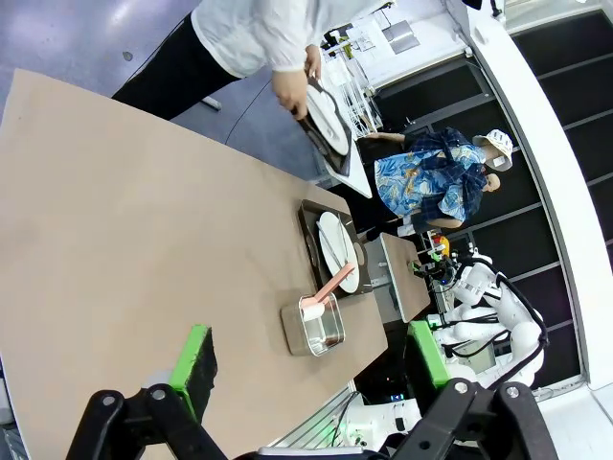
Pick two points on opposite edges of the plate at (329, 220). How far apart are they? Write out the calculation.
True size ≈ 25.0 cm
Edges: (323, 212), (353, 291)
Size in the image = √((353 - 323)² + (291 - 212)²) = 85 px
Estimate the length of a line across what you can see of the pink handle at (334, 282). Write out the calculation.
True size ≈ 10.8 cm
Edges: (316, 301), (352, 264)
Size in the image = √((352 - 316)² + (301 - 264)²) = 52 px
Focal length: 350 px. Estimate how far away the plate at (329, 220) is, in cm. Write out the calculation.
Distance = focal length × true size / size in the image = 350 × 25.0 / 85 = 102.9 cm
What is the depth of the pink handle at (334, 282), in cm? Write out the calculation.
Distance = focal length × true size / size in the image = 350 × 10.8 / 52 = 72.7 cm
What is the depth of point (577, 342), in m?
3.344
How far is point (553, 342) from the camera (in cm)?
352.7
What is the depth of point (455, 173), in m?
1.811
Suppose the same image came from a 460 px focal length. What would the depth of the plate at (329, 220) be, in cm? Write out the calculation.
Distance = focal length × true size / size in the image = 460 × 25.0 / 85 = 135.3 cm
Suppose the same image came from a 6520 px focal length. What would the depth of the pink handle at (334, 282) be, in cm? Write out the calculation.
Distance = focal length × true size / size in the image = 6520 × 10.8 / 52 = 1354.2 cm
